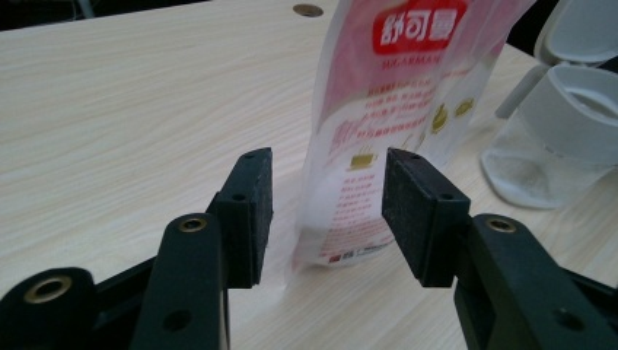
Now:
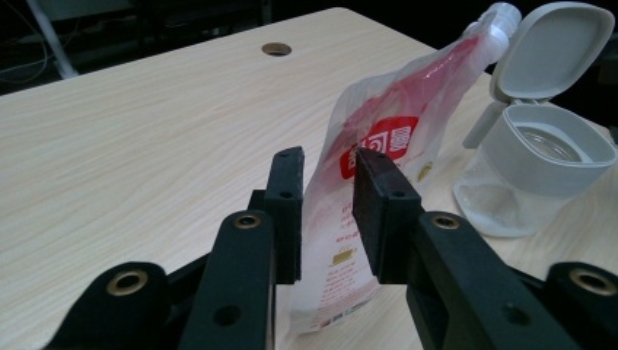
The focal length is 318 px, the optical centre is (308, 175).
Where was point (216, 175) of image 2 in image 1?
[240, 119]
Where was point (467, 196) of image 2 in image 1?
[495, 165]
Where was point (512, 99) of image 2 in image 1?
[559, 61]
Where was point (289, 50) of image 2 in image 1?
[320, 12]
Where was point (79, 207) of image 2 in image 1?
[104, 134]
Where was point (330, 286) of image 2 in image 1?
[355, 213]
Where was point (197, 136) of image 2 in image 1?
[224, 81]
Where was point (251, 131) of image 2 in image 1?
[278, 83]
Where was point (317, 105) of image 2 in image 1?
hidden
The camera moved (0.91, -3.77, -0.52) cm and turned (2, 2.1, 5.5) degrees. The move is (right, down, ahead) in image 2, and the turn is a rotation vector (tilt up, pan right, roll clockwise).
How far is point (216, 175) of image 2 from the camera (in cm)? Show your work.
Match in image 1: (240, 119)
Lens distortion: small
Without the rotation = (240, 119) rotated by (-2, -2.1, -5.5) degrees = (224, 137)
Disparity in y = 137 − 175 = -38 px
Pixels from centre = 137 − 175 = -38 px
Depth = (focal length × move down − pixels from centre × move ahead) ÷ disparity = (318 × (-3.77) − (-38) × (-0.52)) ÷ (-38) = (-1198.86 − 19.76) ÷ (-38) = -1218.62 ÷ (-38) = 32.1 cm
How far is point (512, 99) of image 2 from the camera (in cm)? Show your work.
Match in image 1: (559, 61)
Lens distortion: small
Without the rotation = (559, 61) rotated by (-2, -2.1, -5.5) degrees = (527, 54)
Disparity in y = 54 − 99 = -45 px
Pixels from centre = 54 − 175 = -121 px
Depth = (focal length × move down − pixels from centre × move ahead) ÷ disparity = (318 × (-3.77) − (-121) × (-0.52)) ÷ (-45) = (-1198.86 − 62.92) ÷ (-45) = -1261.78 ÷ (-45) = 28.0 cm
